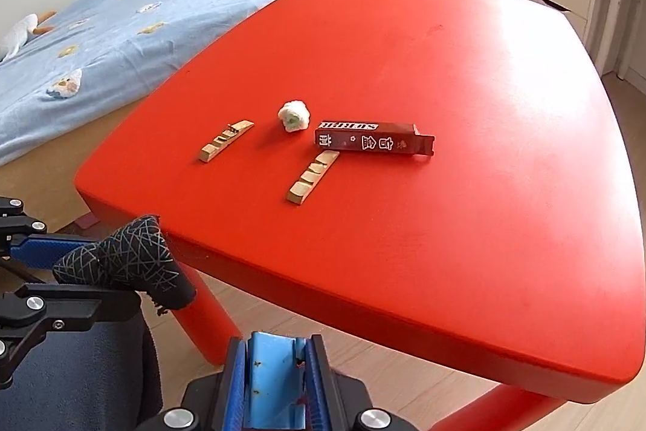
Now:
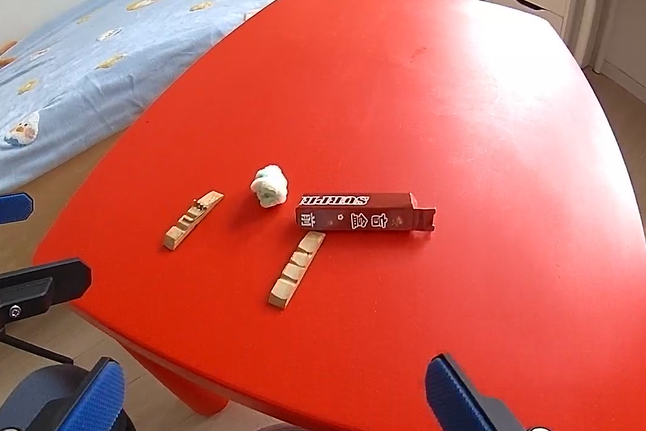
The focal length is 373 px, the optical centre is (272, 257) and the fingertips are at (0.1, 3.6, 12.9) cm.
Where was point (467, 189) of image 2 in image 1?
[467, 131]
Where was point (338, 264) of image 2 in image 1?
[349, 175]
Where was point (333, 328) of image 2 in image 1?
[342, 221]
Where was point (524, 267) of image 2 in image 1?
[514, 193]
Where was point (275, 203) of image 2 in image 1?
[298, 128]
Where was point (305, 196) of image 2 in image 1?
[324, 122]
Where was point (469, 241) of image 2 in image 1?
[464, 169]
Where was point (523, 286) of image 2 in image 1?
[512, 207]
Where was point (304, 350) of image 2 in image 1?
[315, 237]
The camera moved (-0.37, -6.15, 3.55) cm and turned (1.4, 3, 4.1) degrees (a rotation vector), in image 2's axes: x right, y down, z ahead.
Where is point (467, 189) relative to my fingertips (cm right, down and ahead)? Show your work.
In image 1: (467, 131)
Lens distortion: too large to triangulate
Estimated depth ~ 25.1 cm
Right of the camera ~ 14.7 cm
Down from the camera ~ -5.1 cm
From the fingertips = (right, down, depth) - fingertips = (14.7, -5.1, 25.1) - (0.1, 3.6, 12.9) = (14.6, -8.7, 12.2) cm
If I closed now, would that point be between the fingertips? no
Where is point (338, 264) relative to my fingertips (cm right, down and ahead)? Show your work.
In image 1: (349, 175)
Lens distortion: small
Corrected for the turn = (349, 175) rotated by (-1.4, -3, -4.1) degrees = (323, 181)
Parallax in y = 181 - 264 = -83 px
Pixels from centre = 181 - 257 = -76 px
Depth = (focal length * move down - pixels from centre * move ahead) / parallax = (373 * (-6.15) - (-76) * 3.55) / (-83) = (-2293.95 - (-269.8)) / (-83) = -2024.15 / (-83) = 24.4 cm
Right of the camera = (x - centre x) * depth / focal length = (338 - 272) * 24.4 / 373 = 4.3 cm
Down from the camera = (y - centre y) * depth / focal length = (264 - 257) * 24.4 / 373 = 0.5 cm
From the fingertips = (right, down, depth) - fingertips = (4.3, 0.5, 24.4) - (0.1, 3.6, 12.9) = (4.2, -3.1, 11.5) cm
If I closed now, would that point be between the fingertips? no
